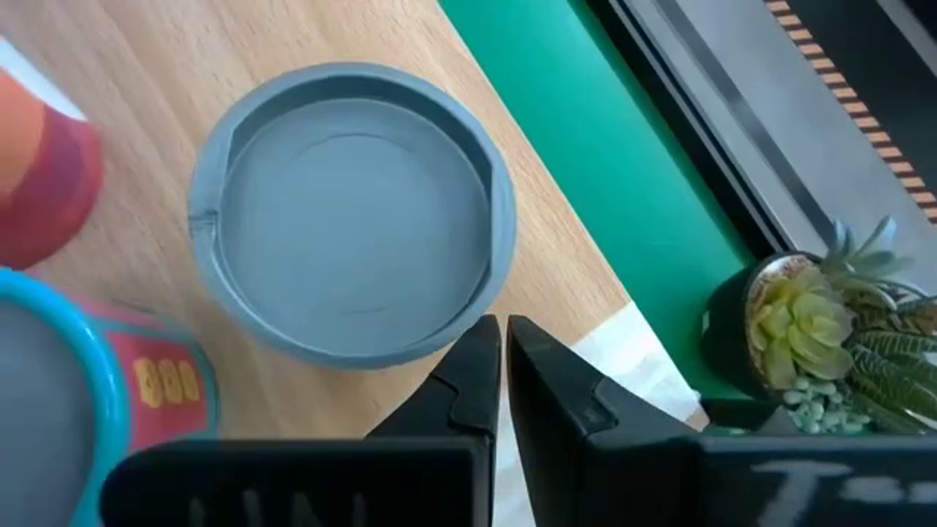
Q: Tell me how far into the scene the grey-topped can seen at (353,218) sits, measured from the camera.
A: 10.6 centimeters
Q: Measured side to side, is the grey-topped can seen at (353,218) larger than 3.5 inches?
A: no
